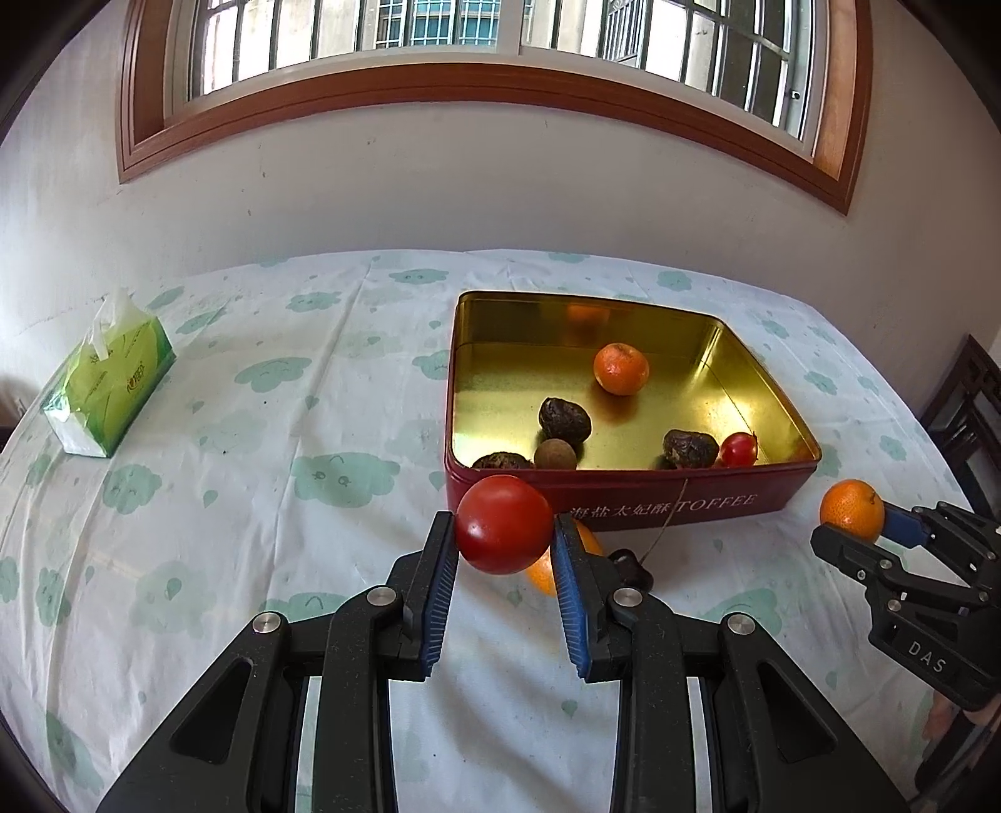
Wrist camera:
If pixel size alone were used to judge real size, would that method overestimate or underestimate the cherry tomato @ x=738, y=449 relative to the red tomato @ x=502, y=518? underestimate
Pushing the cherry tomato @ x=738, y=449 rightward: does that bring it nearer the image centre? no
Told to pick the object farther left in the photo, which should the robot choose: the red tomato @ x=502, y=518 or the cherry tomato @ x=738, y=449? the red tomato
